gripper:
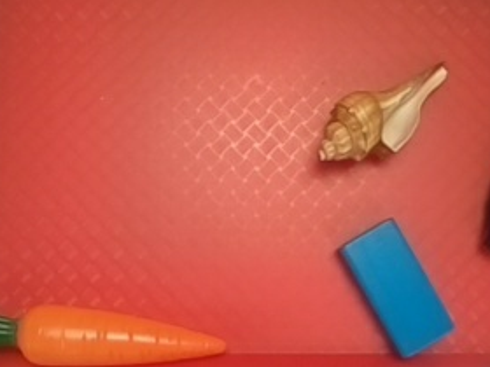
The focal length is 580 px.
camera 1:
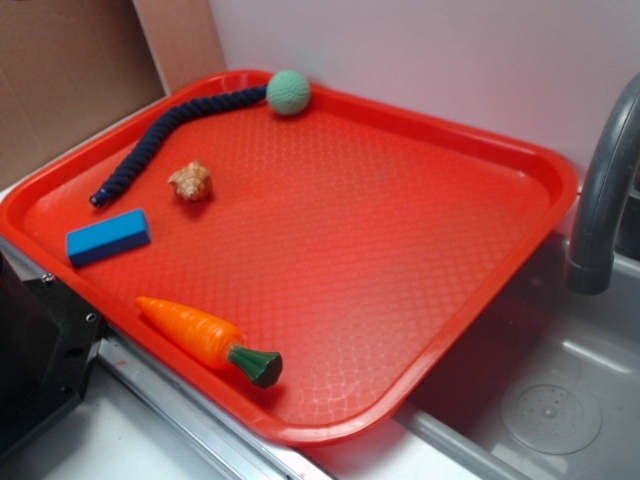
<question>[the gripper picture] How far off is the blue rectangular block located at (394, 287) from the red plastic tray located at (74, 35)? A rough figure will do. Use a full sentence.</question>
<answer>As the crow flies, the red plastic tray located at (74, 35) to the blue rectangular block located at (394, 287) is 20 centimeters.</answer>
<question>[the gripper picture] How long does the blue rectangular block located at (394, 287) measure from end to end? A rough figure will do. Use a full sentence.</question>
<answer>The object referred to as the blue rectangular block located at (394, 287) is roughly 6 centimeters long.</answer>
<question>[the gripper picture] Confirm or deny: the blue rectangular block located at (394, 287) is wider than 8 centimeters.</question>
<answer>Nope.</answer>
